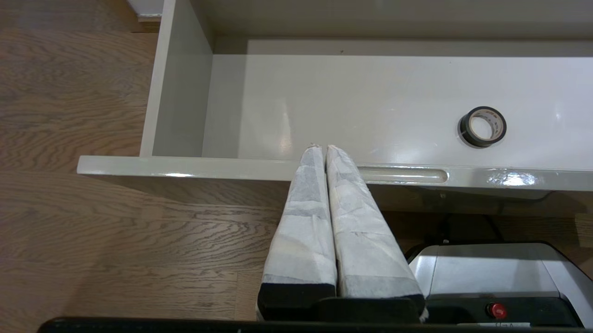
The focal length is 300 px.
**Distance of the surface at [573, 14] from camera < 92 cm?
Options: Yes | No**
Yes

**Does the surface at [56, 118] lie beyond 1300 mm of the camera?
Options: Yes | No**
No

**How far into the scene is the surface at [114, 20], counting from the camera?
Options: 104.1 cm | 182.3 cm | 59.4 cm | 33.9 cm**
104.1 cm

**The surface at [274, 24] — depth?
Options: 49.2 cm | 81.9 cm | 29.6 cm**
49.2 cm

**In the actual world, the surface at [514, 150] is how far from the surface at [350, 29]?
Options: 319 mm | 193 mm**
319 mm

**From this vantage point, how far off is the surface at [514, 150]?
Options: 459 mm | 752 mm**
459 mm

